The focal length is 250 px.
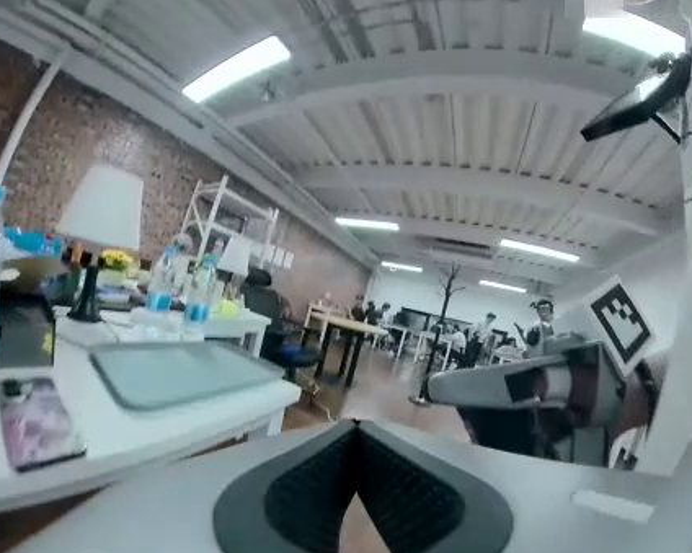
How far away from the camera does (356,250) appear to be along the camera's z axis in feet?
17.16

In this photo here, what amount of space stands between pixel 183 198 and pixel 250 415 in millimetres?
3276

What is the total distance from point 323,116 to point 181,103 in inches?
64.03

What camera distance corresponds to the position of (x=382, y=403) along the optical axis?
2417 mm

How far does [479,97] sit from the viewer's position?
181.3 centimetres

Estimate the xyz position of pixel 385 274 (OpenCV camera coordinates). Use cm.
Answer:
(88.0, -4.4, 537.9)

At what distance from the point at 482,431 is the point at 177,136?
11.954 ft

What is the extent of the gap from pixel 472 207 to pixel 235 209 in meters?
3.58

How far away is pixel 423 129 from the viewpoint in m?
2.48

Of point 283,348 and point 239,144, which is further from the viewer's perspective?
point 239,144

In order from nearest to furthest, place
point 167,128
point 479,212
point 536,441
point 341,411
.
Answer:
point 536,441 < point 341,411 < point 167,128 < point 479,212

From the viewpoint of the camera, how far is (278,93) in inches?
76.80

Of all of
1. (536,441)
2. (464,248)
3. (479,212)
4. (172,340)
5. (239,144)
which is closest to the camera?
(536,441)

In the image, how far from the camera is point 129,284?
999 millimetres

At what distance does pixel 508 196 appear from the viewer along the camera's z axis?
2.64 meters

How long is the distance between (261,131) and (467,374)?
3776mm

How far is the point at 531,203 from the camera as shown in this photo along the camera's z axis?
8.396ft

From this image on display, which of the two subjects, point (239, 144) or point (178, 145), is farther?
point (239, 144)

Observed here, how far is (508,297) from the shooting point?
15.832 ft

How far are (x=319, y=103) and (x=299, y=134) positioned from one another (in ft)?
3.53

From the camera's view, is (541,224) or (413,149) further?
(541,224)

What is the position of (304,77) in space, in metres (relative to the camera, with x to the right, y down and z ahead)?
(-0.400, -1.929, 2.052)

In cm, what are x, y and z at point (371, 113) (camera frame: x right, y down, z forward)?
(26.4, -177.9, 244.9)
